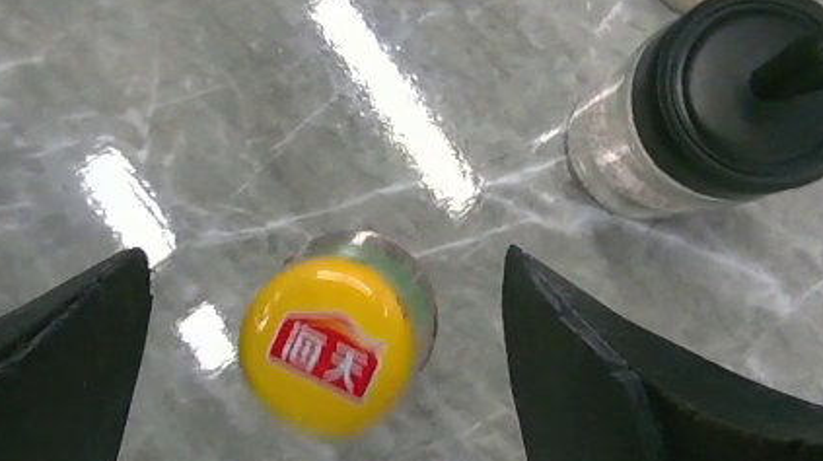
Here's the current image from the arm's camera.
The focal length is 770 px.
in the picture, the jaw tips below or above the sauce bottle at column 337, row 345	above
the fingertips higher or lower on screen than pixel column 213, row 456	higher
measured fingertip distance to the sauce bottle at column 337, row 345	2 cm
